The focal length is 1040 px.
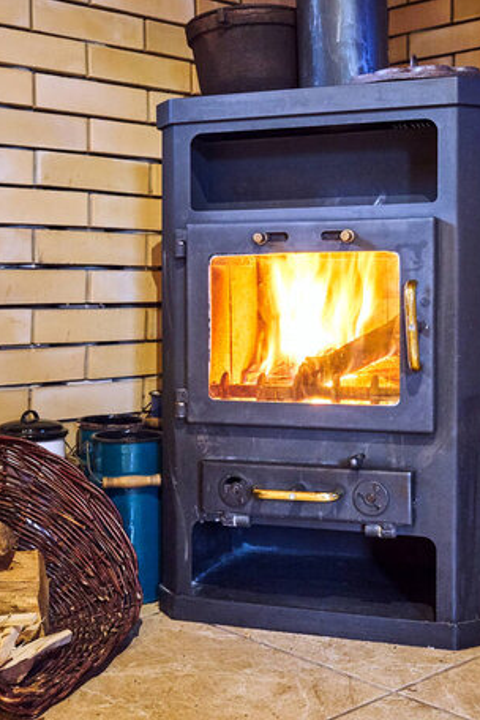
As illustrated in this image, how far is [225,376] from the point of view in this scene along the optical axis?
2.34 m

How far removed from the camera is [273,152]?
8.17 feet

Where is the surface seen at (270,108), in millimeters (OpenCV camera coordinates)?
(67, -550, 2296)

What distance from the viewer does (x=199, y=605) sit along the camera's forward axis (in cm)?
239

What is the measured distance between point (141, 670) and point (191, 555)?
38 cm

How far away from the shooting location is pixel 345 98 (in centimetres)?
223

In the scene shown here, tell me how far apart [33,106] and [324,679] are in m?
1.63

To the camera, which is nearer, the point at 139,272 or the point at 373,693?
the point at 373,693

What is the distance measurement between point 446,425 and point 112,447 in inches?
32.0

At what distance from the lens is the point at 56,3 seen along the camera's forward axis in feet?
9.15

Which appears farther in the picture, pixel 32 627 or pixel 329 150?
pixel 329 150

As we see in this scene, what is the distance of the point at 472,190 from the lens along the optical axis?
2194 millimetres

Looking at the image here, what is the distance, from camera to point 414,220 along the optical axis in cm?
216

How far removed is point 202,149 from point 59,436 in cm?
77

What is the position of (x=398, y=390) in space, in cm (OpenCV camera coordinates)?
(33, 7, 220)

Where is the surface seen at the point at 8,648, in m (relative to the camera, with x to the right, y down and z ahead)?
(-0.43, 0.53, 1.90)

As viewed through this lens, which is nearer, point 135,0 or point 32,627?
point 32,627

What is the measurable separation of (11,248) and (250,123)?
765 millimetres

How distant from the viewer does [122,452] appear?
251 centimetres

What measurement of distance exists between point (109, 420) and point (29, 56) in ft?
3.19

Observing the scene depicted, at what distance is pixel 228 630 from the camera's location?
7.69 feet

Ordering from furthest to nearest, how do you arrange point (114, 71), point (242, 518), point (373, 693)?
point (114, 71) → point (242, 518) → point (373, 693)

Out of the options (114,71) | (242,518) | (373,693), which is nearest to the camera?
(373,693)
